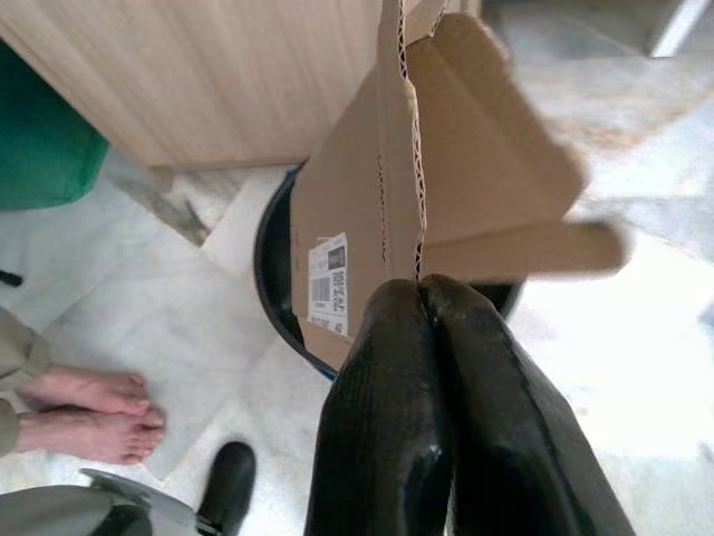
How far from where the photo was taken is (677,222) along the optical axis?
0.734 metres

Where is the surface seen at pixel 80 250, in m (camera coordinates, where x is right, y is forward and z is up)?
(-0.540, 0.887, 0.033)

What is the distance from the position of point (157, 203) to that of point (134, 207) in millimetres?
51

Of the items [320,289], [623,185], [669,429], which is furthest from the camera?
[623,185]

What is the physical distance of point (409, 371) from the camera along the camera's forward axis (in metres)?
0.061

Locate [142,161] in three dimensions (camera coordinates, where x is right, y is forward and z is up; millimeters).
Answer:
(-384, 812, 190)

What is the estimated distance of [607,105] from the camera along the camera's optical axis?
0.837 metres

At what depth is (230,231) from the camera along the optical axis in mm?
841

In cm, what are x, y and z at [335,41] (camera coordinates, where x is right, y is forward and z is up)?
(-2.5, 53.3, 26.7)

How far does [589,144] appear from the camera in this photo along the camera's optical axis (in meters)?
0.812

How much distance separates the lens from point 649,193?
75.9 cm

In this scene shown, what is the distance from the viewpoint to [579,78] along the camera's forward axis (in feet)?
2.841

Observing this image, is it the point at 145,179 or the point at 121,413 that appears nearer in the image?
the point at 121,413

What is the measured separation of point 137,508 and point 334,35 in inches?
19.93

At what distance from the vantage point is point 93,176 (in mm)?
933

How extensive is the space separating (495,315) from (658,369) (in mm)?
730

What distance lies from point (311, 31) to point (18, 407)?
730 mm

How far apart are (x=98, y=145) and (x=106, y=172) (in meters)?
0.062

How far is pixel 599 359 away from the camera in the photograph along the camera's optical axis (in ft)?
2.206

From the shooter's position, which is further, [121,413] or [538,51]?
[538,51]

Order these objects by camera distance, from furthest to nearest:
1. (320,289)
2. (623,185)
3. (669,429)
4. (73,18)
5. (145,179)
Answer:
(145,179), (623,185), (669,429), (73,18), (320,289)

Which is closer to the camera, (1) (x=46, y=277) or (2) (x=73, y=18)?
(2) (x=73, y=18)

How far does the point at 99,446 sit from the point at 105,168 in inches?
22.01
